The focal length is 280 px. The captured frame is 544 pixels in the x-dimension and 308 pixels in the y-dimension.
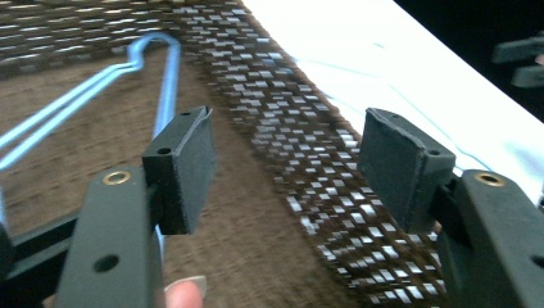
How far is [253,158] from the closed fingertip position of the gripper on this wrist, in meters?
0.172

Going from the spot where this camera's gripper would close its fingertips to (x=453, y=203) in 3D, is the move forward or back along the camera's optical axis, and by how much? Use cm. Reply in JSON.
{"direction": "back", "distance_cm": 3.1}

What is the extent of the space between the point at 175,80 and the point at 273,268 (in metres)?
0.217

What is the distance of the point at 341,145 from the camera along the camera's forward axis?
7.16 inches

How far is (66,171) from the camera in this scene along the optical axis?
218 mm

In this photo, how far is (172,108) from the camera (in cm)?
28.0

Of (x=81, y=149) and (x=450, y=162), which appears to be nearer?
(x=450, y=162)

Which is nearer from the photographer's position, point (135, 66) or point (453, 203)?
point (453, 203)

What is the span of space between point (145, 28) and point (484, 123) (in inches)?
20.73

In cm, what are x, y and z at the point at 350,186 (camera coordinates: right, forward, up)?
(5.4, 19.0, -2.2)

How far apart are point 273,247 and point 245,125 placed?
0.117 meters

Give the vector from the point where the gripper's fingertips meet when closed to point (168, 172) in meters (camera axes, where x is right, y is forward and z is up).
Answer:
(-0.033, -0.031, -0.010)

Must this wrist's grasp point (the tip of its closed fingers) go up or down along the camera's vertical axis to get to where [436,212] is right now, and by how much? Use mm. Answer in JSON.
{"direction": "down", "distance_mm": 22}

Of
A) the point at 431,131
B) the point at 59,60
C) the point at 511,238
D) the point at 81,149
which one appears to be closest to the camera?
the point at 511,238

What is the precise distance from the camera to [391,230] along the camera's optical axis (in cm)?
17.4

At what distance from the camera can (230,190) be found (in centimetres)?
25.2

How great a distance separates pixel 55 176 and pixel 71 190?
1.7cm

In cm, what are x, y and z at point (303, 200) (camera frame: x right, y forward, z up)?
(2.7, 24.1, -4.0)

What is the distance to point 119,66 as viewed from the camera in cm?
26.4

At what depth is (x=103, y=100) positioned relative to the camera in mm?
261

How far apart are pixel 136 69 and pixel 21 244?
26.6 centimetres

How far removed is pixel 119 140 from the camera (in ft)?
0.806

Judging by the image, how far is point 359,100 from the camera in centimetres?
39.1

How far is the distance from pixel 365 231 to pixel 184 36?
26.8 centimetres

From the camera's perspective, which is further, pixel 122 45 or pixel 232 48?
pixel 122 45

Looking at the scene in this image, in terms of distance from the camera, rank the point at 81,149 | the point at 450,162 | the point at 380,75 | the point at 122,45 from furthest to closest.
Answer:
1. the point at 380,75
2. the point at 122,45
3. the point at 81,149
4. the point at 450,162

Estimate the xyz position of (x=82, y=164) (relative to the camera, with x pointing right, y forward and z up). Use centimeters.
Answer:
(-15.4, 22.4, -0.9)
